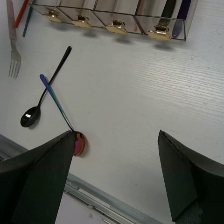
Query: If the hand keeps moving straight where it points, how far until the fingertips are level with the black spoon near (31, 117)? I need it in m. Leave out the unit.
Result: 0.171
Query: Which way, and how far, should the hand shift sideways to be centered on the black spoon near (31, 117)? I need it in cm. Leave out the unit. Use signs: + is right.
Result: -20.2
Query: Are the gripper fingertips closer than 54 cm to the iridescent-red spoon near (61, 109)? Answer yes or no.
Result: Yes.
